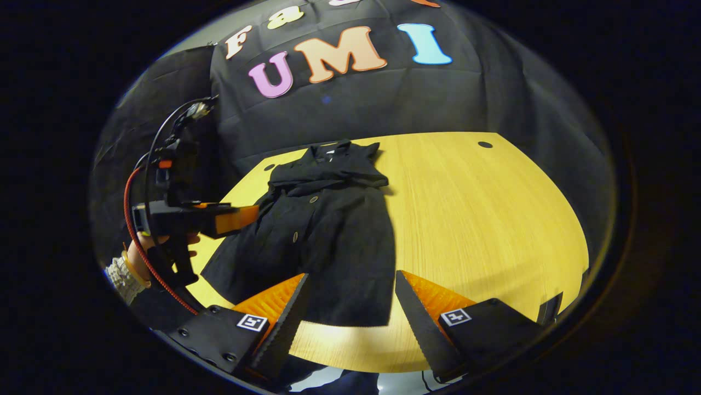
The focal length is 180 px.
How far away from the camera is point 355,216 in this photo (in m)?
0.32

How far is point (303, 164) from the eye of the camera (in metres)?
0.56

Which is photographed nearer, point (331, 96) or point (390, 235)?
point (390, 235)

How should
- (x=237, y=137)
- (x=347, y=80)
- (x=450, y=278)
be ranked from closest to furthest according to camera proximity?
(x=450, y=278) < (x=347, y=80) < (x=237, y=137)

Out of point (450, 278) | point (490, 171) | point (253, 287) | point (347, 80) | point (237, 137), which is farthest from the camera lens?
point (237, 137)

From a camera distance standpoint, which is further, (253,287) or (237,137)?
(237,137)

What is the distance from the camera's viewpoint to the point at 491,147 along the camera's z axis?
40.0 centimetres

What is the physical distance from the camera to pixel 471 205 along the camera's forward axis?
0.27 meters

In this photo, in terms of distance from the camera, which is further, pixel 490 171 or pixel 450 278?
pixel 490 171

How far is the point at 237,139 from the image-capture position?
2.855 feet

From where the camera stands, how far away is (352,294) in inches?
8.44

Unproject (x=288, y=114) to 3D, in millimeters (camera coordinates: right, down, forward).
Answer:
(-304, -587, 763)

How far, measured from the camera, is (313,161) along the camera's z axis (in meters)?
0.55

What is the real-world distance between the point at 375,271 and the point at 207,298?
34.4 cm

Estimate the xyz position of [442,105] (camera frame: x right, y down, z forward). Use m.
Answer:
(0.382, -0.501, 0.525)

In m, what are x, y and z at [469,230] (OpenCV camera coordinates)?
(0.192, 0.028, 0.236)

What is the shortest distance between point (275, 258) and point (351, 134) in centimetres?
73.3

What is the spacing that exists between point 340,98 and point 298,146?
0.38m

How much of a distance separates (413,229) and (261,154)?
1.04m

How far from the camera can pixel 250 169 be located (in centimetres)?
105.3

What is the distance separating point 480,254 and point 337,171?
0.33 m

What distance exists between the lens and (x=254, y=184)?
0.57 m

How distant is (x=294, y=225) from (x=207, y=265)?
9.77 inches
